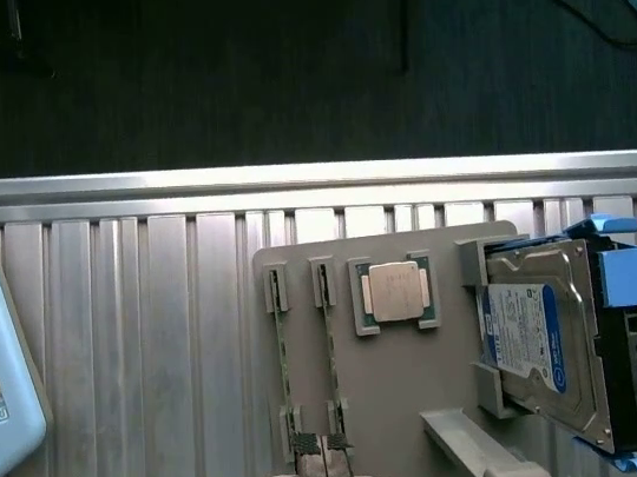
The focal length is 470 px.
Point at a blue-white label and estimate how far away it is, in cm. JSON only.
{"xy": [519, 311], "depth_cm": 28.5}
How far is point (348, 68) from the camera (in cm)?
125.5
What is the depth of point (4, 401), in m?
0.331
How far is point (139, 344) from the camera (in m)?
0.370
